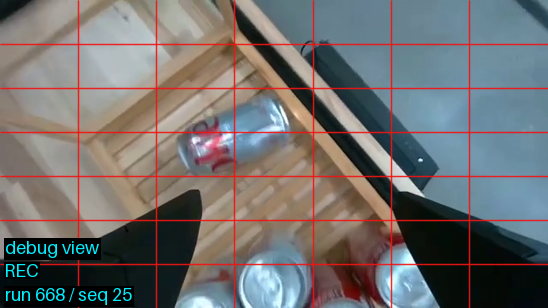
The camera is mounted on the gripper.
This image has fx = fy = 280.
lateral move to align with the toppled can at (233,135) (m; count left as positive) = 0.062
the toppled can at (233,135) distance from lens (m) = 0.306
